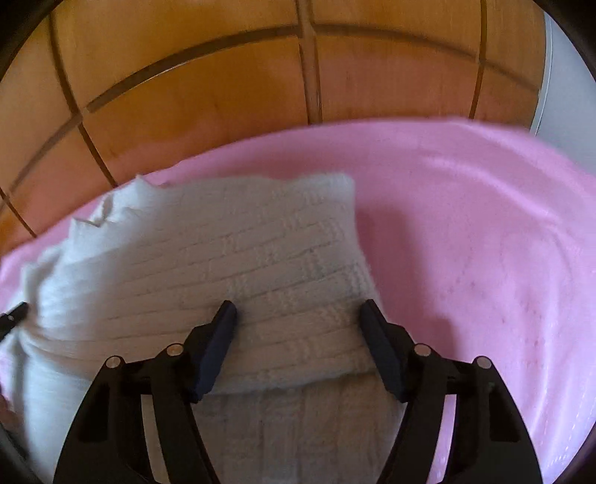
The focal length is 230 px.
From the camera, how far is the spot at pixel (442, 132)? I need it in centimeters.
28.7cm
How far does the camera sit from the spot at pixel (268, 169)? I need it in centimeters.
25.3cm
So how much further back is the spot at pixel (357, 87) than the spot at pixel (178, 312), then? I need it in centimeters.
17.1cm
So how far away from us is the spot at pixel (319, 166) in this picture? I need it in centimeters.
24.3cm
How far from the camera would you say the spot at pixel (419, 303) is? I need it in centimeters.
12.2cm
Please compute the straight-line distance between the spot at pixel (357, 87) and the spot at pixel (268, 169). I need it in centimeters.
20.8cm
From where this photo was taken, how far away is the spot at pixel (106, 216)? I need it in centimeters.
19.6cm
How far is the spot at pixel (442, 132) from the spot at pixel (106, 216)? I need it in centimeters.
49.2cm
